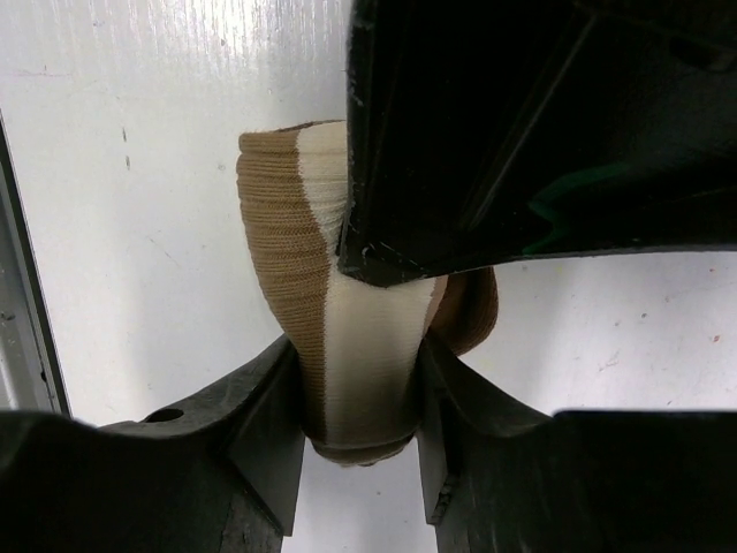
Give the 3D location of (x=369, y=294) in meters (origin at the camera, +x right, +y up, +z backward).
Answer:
(-0.002, -0.005, -0.106)

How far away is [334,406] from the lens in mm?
115

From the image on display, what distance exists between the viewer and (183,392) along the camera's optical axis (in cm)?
15.9

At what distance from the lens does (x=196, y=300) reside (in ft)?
0.487

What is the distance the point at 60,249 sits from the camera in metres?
0.140

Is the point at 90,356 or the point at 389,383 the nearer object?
the point at 389,383

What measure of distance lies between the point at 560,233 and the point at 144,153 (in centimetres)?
11.8

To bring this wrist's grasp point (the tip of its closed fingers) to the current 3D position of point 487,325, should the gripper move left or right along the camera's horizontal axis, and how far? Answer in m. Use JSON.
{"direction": "right", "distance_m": 0.042}

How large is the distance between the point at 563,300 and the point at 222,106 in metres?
0.126

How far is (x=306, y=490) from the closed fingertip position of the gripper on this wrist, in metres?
0.075

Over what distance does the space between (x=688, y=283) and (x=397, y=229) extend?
12.6cm

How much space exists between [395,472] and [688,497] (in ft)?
0.523

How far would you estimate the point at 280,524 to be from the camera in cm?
9.6

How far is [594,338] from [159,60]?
6.54 inches

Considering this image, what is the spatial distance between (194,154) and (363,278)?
0.230 ft

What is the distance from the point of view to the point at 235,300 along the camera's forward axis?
5.87 inches

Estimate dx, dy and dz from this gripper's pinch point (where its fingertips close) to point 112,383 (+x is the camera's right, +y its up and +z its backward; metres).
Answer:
(-0.087, -0.019, -0.007)

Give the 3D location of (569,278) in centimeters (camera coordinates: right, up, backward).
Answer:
(6.5, -0.1, -15.4)

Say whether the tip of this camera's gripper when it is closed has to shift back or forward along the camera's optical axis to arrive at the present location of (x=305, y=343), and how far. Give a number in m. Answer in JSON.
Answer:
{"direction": "back", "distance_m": 0.039}

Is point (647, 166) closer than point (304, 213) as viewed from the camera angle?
Yes

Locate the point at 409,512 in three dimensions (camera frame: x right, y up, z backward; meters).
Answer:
(0.013, -0.097, -0.182)

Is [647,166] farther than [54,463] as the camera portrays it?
Yes

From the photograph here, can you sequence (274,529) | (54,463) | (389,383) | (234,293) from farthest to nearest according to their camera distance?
(234,293) → (389,383) → (274,529) → (54,463)

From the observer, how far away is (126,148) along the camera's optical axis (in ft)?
0.434

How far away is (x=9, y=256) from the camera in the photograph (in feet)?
0.459

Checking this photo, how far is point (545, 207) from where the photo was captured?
7.4cm

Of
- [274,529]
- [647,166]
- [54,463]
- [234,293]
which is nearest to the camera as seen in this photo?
[54,463]
